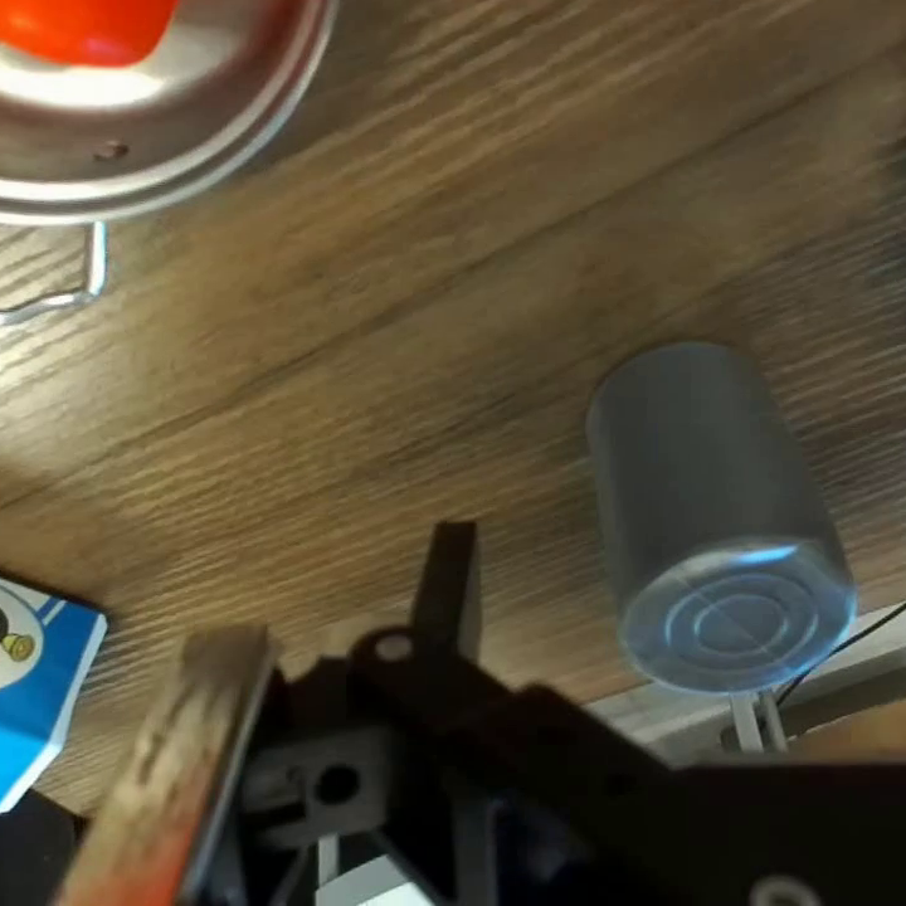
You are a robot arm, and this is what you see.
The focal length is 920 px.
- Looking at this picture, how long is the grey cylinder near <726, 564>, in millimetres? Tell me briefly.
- 71 millimetres.
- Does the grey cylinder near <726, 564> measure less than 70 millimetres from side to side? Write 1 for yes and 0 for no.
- 1
